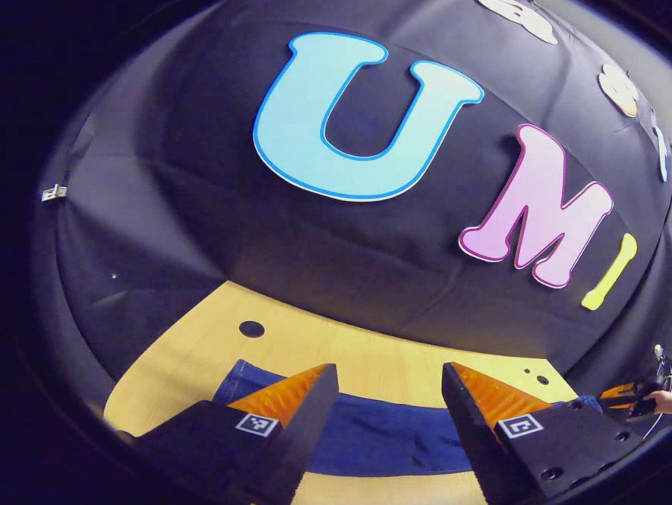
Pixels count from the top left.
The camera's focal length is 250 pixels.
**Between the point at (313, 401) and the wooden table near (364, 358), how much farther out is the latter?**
~37.0 cm

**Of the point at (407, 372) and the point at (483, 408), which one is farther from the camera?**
The point at (407, 372)

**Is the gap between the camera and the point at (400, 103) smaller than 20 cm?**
No

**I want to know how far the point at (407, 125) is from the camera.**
~30.7 cm

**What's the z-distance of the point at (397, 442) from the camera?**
~27.9 cm

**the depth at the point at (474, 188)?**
~33.6 cm

